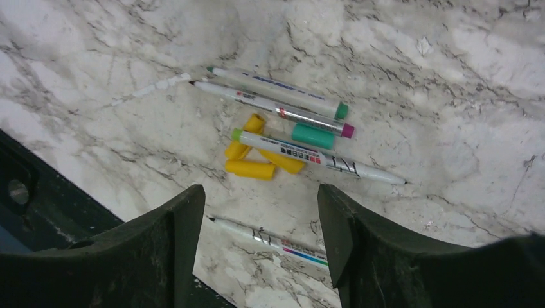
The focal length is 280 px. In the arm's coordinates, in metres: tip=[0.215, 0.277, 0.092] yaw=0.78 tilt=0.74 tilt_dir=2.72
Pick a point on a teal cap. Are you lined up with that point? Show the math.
Teal cap: at (313, 135)
Going straight down, the gripper lands at: (290, 164)
Error right in the image ≈ 0.016 m
Error up in the image ≈ 0.022 m
Image right, in the arm's axes = (cos(yaw), sin(yaw)) = (cos(0.78), sin(0.78)) = (0.711, 0.703)
Image up, in the arm's axes = (-sin(yaw), cos(yaw)) = (-0.703, 0.711)
Move = error right * image right + error up * image up = 0.016 * (0.711, 0.703) + 0.022 * (-0.703, 0.711) = (-0.004, 0.027) m
Goal = tip + move = (0.215, 0.277) + (-0.004, 0.027) = (0.211, 0.304) m
Distance to move = sqrt((-0.004)^2 + 0.027^2) = 0.027 m
Lined up (within 0.02 m)? 0.027 >= 0.02, so no
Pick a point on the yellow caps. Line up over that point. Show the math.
Yellow caps: at (250, 169)
Going straight down, the gripper lands at: (290, 164)
Error right in the image ≈ -0.033 m
Error up in the image ≈ -0.007 m
Image right, in the arm's axes = (cos(yaw), sin(yaw)) = (cos(0.78), sin(0.78)) = (0.711, 0.703)
Image up, in the arm's axes = (-sin(yaw), cos(yaw)) = (-0.703, 0.711)
Move = error right * image right + error up * image up = -0.033 * (0.711, 0.703) + (-0.007) * (-0.703, 0.711) = (-0.019, -0.028) m
Goal = tip + move = (0.215, 0.277) + (-0.019, -0.028) = (0.196, 0.249) m
Distance to move = sqrt((-0.019)^2 + (-0.028)^2) = 0.034 m
Lined up already (within 0.02 m)? 0.034 >= 0.02, so no
